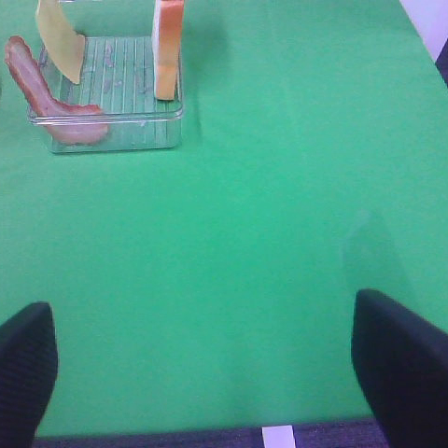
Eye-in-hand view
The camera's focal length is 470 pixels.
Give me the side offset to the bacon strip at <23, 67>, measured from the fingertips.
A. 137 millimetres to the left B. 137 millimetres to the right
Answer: A
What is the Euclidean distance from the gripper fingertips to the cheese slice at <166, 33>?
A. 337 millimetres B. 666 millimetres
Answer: A
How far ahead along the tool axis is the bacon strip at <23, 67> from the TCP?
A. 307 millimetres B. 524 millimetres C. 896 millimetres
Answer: A
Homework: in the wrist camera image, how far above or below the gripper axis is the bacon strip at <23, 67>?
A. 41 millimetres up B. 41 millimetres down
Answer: A
